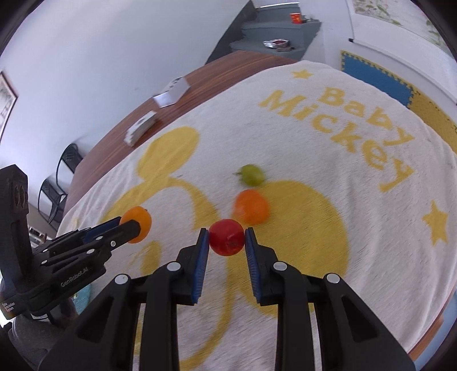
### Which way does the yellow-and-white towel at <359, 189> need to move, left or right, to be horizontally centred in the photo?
left

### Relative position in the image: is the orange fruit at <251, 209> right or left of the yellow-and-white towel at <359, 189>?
left

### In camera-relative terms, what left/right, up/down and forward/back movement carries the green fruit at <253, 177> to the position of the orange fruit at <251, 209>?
left 0.7cm, down 3.4cm, back 3.4cm

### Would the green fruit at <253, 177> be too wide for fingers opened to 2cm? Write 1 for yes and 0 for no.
1

